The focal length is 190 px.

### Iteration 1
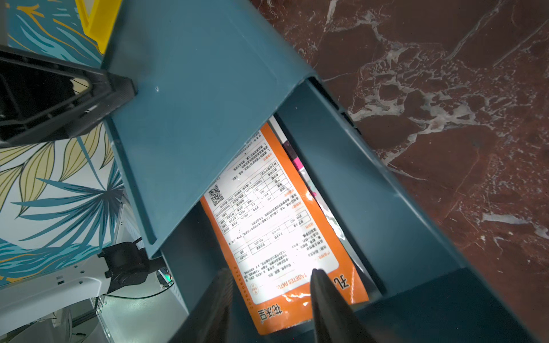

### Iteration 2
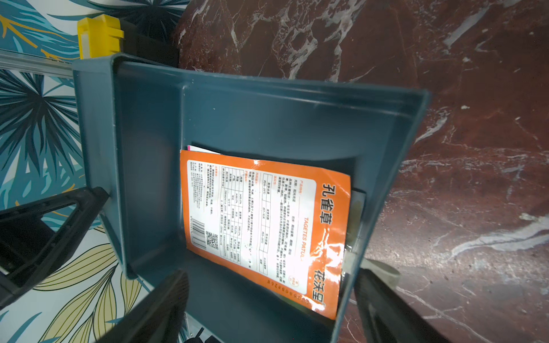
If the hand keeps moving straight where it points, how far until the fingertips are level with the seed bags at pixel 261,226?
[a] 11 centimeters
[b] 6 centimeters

[b]

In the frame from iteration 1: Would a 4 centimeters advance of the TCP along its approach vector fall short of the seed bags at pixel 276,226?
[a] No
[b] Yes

[b]

